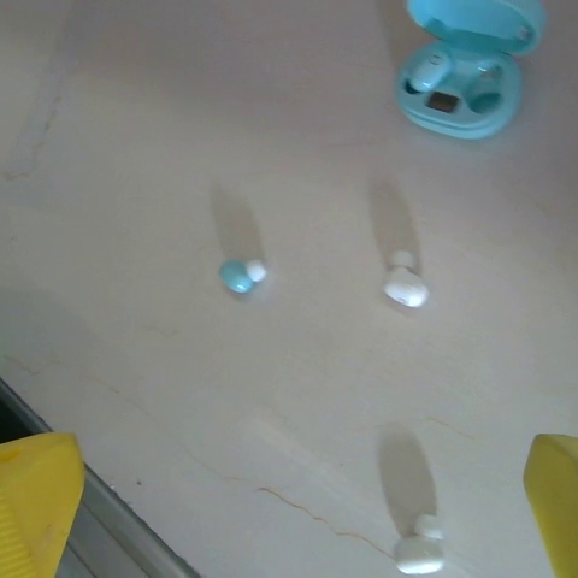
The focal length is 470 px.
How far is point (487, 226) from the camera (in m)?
0.221
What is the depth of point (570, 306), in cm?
20.1
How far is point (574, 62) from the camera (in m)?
0.214
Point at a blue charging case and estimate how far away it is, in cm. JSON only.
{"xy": [470, 99], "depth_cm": 21.7}
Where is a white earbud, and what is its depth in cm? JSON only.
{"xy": [405, 288], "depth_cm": 22.1}
